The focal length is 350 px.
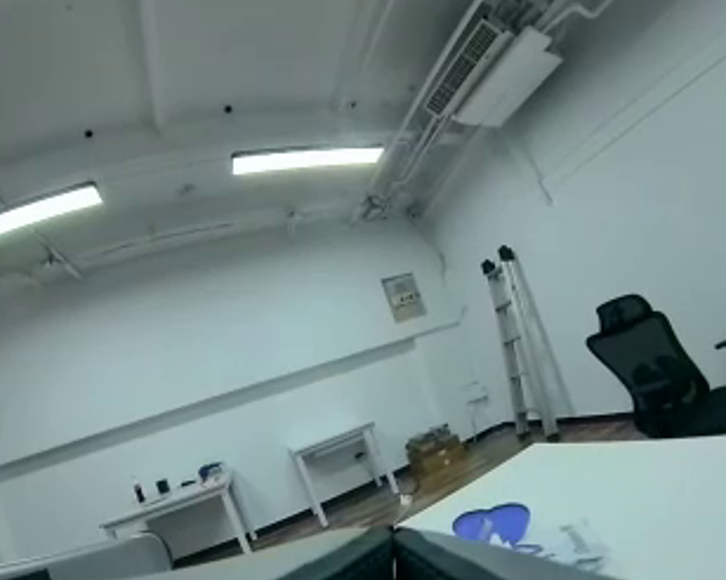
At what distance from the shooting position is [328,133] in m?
3.011

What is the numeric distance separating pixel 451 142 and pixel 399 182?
67.1cm

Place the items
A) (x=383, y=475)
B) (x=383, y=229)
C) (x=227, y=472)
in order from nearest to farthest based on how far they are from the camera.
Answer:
(x=227, y=472)
(x=383, y=475)
(x=383, y=229)

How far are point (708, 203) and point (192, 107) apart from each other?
3.567 metres

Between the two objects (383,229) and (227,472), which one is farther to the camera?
(383,229)

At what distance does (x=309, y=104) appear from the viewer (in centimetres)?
293.4

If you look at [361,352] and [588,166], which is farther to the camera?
[361,352]

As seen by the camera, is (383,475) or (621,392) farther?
(383,475)

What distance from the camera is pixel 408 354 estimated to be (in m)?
3.934

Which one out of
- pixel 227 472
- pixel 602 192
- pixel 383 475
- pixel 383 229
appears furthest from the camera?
pixel 383 229

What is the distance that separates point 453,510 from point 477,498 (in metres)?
0.054

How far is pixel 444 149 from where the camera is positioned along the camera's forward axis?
3718mm

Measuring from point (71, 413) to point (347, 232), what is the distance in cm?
343.1

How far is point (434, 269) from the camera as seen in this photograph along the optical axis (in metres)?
4.362

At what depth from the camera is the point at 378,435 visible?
11.514 feet

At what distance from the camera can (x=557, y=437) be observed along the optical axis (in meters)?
2.671

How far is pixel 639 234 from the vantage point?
7.059 ft

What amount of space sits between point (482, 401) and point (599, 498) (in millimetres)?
3805

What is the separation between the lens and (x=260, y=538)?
107.28 inches

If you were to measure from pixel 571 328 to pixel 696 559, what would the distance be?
3.006 meters

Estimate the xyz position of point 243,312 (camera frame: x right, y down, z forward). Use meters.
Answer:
(-1.201, 0.204, 3.538)

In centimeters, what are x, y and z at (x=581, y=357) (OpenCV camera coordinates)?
(189.4, 53.0, 272.7)

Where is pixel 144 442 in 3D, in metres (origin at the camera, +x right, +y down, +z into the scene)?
(-2.075, 1.335, 2.873)
